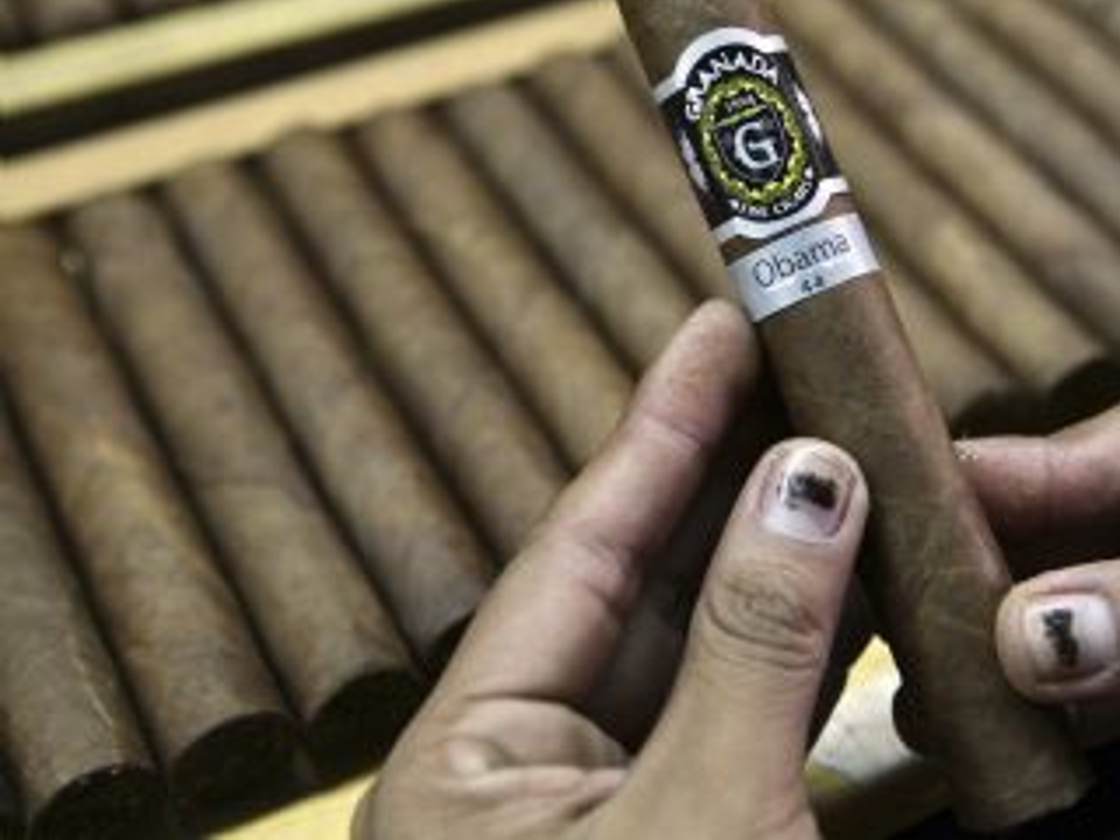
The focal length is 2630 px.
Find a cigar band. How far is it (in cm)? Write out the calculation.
Pixel: (747, 134)
Edges: (705, 33), (789, 229)
Apparent size = √((789 - 705)² + (229 - 33)²) = 213 px
True size ≈ 3.0 cm
Distance = focal length × true size / apparent size = 2630 × 3.0 / 213 = 37.0 cm
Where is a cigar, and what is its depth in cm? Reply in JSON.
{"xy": [831, 323], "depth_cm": 37.2}
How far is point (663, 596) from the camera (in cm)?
41.1
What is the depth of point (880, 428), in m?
0.37
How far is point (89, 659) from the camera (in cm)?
44.5
